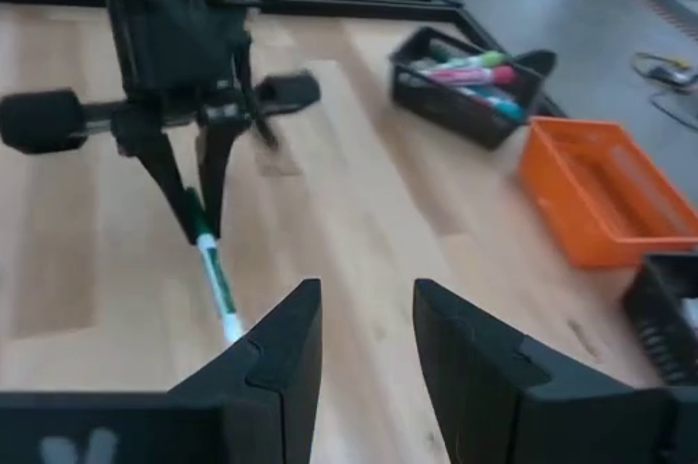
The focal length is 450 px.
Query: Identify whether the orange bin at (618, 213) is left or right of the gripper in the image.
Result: right
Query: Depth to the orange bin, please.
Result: about 45.0cm
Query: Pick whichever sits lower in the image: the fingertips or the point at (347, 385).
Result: the point at (347, 385)
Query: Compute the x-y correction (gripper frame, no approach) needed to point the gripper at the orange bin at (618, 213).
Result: 28.4cm right / 9.9cm down
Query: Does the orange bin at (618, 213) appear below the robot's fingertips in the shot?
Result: no
